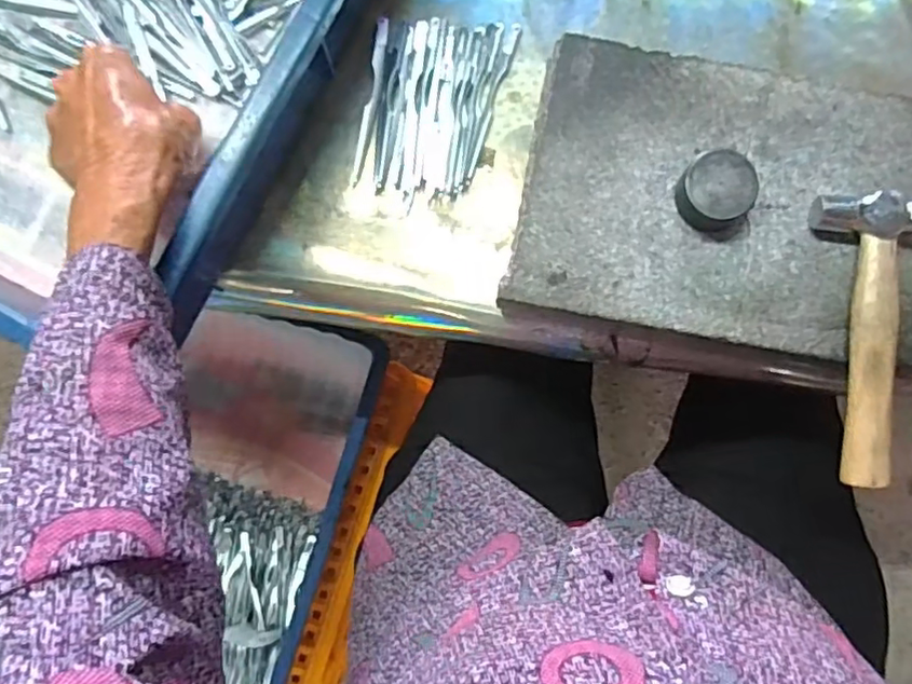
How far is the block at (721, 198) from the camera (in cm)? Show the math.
Edge pixels: (720, 148), (720, 238)
Physical size ≈ 4.8 cm
Size in pixels = 238 − 148 = 90 px
Focal length ≈ 650 px
Depth = focal length × physical size ÷ size in pixels = 650 × 4.8 ÷ 90 = 34.7 cm
